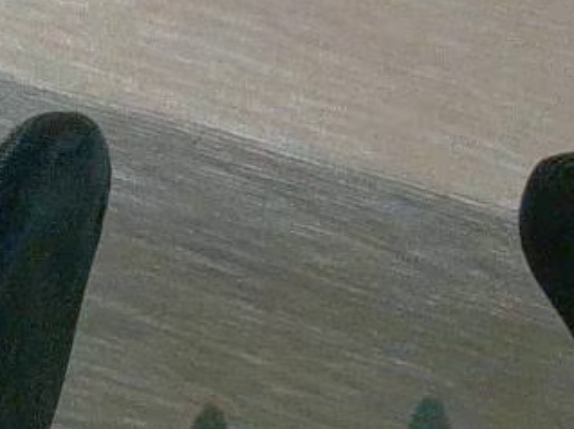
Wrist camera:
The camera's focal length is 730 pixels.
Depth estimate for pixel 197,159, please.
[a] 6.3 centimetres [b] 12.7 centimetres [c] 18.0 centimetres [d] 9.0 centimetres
c
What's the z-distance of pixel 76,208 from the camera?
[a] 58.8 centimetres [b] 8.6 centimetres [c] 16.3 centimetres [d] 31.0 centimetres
b
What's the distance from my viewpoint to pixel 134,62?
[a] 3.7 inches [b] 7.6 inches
b
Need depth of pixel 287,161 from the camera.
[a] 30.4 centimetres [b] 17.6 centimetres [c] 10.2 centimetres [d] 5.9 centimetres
b
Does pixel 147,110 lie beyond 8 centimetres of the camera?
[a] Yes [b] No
a
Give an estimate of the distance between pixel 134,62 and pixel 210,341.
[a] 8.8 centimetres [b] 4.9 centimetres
a
